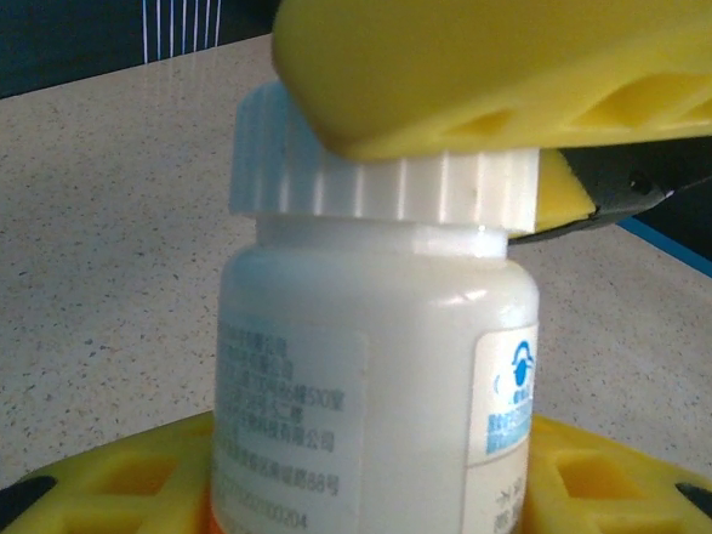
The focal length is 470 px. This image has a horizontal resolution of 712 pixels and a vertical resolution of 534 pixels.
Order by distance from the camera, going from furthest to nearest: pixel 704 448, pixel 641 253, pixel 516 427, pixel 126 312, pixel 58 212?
1. pixel 641 253
2. pixel 704 448
3. pixel 58 212
4. pixel 126 312
5. pixel 516 427

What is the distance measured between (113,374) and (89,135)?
24.6 cm

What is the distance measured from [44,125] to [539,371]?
0.465 m

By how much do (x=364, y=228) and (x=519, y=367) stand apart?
0.088 ft

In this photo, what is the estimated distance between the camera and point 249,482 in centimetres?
5.8

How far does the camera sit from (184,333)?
1.002 feet

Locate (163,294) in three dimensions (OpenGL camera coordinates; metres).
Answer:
(-0.131, -0.018, -0.321)

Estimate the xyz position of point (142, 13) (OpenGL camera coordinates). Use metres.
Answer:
(-0.225, 0.267, -0.487)

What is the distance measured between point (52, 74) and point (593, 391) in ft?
1.837

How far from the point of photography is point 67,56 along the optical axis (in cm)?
44.3

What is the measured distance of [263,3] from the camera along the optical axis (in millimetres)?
634

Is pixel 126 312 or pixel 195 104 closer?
pixel 126 312

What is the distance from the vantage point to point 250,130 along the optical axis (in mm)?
60

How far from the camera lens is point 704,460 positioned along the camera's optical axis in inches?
14.15

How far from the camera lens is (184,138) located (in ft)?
1.471

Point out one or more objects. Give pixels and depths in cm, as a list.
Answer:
- white glossy plastic pill bottle (365,381): 5.4 cm
- white ribbed screw cap (377,186): 5.5 cm

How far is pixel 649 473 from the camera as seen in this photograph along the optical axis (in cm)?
6.7

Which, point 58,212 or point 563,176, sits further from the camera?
point 58,212
